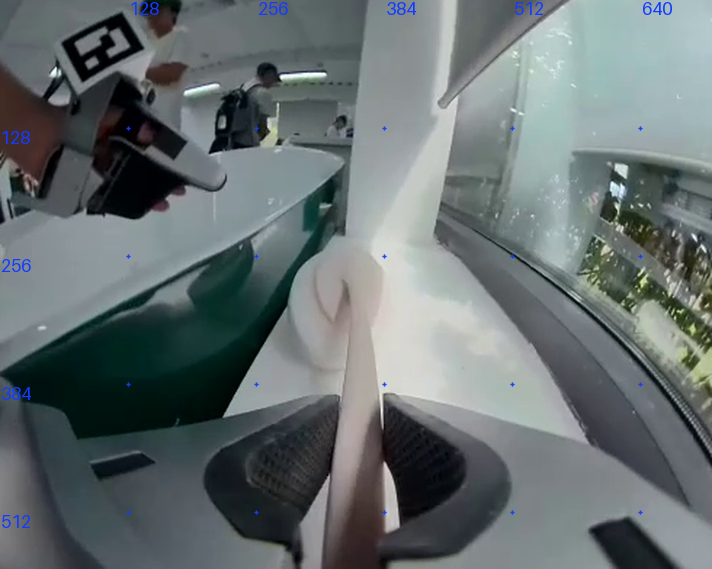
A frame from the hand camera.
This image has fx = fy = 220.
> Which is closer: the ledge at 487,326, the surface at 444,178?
the ledge at 487,326
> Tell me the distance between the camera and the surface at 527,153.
18.9 inches
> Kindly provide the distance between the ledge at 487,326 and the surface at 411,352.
4.5 inches
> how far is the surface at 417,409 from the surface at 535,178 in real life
27.1 inches
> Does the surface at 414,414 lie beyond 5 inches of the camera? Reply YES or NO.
NO
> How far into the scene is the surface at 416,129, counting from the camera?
15.1 inches
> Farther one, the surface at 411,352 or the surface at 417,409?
the surface at 411,352
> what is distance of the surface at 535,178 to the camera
18.4 inches
